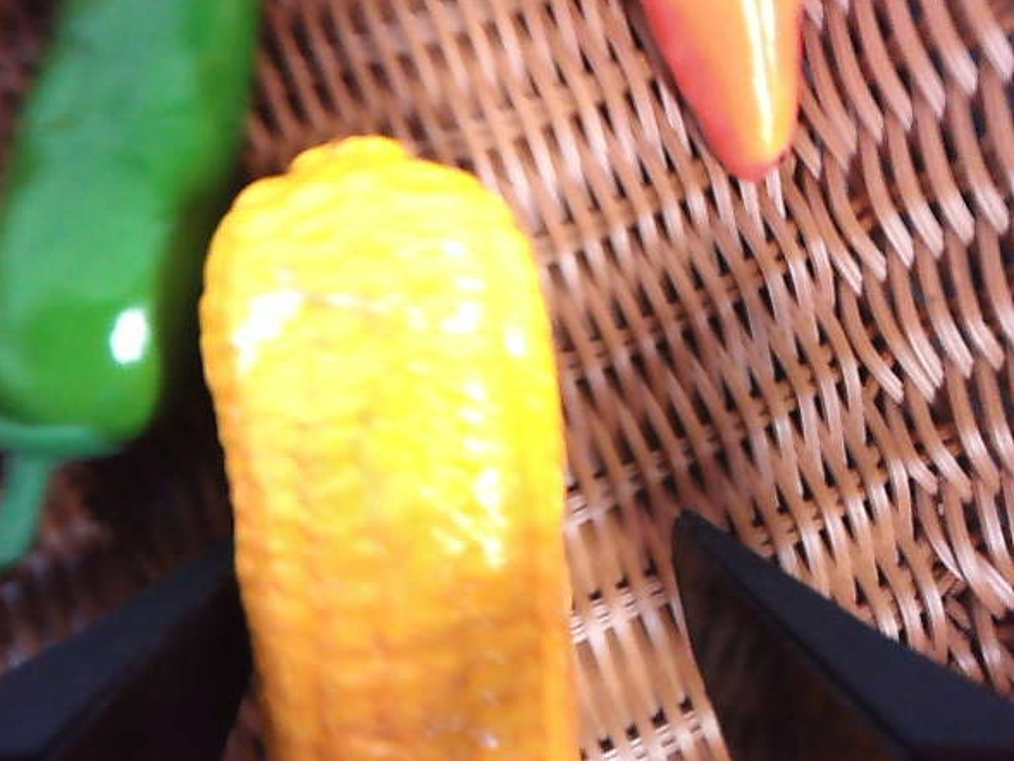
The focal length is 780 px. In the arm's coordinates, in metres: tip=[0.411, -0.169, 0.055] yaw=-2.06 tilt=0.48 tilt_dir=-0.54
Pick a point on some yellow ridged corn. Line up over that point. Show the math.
Yellow ridged corn: at (386, 486)
Going straight down, the gripper lands at: (482, 536)
Offset right in the picture ≈ -0.012 m
Offset up in the picture ≈ 0.010 m
Picture right, in the arm's axes = (cos(yaw), sin(yaw)) = (cos(-2.06), sin(-2.06)) = (-0.470, -0.883)
Picture up, in the arm's axes = (-sin(yaw), cos(yaw)) = (0.883, -0.470)
Move = offset right × picture right + offset up × picture up = -0.012 × (-0.470, -0.883) + 0.010 × (0.883, -0.470) = (0.014, 0.006) m
Goal = tip + move = (0.411, -0.169) + (0.014, 0.006) = (0.425, -0.163) m
Length of the move = √(0.014² + 0.006²) = 0.015 m
Lined up before the move (within 0.02 m)? 0.015 < 0.02, so yes
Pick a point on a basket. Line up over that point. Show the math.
Basket: at (739, 315)
Going straight down, the gripper lands at: (482, 536)
Offset right in the picture ≈ 0.049 m
Offset up in the picture ≈ 0.037 m
Picture right, in the arm's axes = (cos(yaw), sin(yaw)) = (cos(-2.06), sin(-2.06)) = (-0.470, -0.883)
Picture up, in the arm's axes = (-sin(yaw), cos(yaw)) = (0.883, -0.470)
Move = offset right × picture right + offset up × picture up = 0.049 × (-0.470, -0.883) + 0.037 × (0.883, -0.470) = (0.010, -0.061) m
Goal = tip + move = (0.411, -0.169) + (0.010, -0.061) = (0.421, -0.230) m
Length of the move = √(0.010² + (-0.061)²) = 0.062 m
Lined up before the move (within 0.02 m)? 0.062 ≥ 0.02, so no
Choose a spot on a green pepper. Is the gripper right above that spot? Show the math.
Green pepper: at (104, 228)
Going straight down, the gripper lands at: (482, 536)
Offset right in the picture ≈ -0.052 m
Offset up in the picture ≈ 0.045 m
Picture right, in the arm's axes = (cos(yaw), sin(yaw)) = (cos(-2.06), sin(-2.06)) = (-0.470, -0.883)
Picture up, in the arm's axes = (-sin(yaw), cos(yaw)) = (0.883, -0.470)
Move = offset right × picture right + offset up × picture up = -0.052 × (-0.470, -0.883) + 0.045 × (0.883, -0.470) = (0.064, 0.025) m
Goal = tip + move = (0.411, -0.169) + (0.064, 0.025) = (0.475, -0.144) m
Length of the move = √(0.064² + 0.025²) = 0.069 m
Lined up (within 0.02 m)? 0.069 ≥ 0.02, so no
